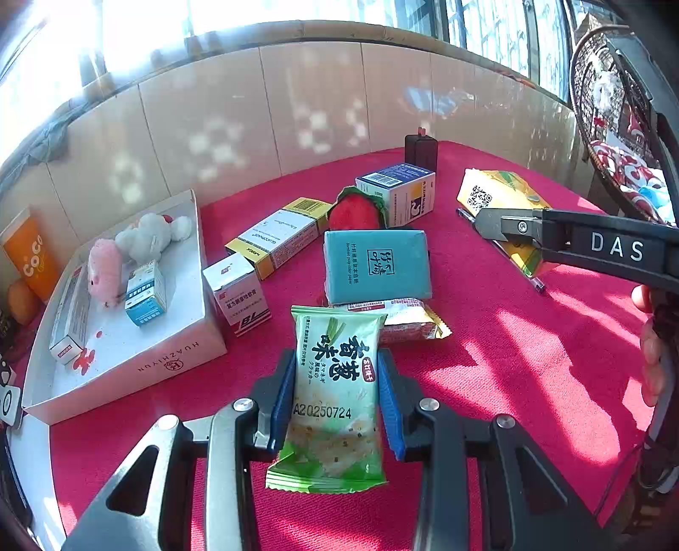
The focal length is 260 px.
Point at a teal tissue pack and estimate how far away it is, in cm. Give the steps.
Position in the image: (377, 266)
Edge pixels: (375, 230), (379, 300)
Apparent size = sqrt((379 - 375)**2 + (300 - 230)**2) = 70 px
Real size ~ 4.9 cm
Depth = focal length * real size / apparent size = 260 * 4.9 / 70 = 18.2 cm
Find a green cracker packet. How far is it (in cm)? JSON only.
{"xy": [335, 428], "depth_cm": 9.7}
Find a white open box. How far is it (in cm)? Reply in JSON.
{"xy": [169, 352], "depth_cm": 14.6}
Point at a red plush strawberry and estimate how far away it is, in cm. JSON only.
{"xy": [354, 211], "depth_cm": 22.6}
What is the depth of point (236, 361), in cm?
17.5
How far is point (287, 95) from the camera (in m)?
0.349
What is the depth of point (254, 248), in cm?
23.5
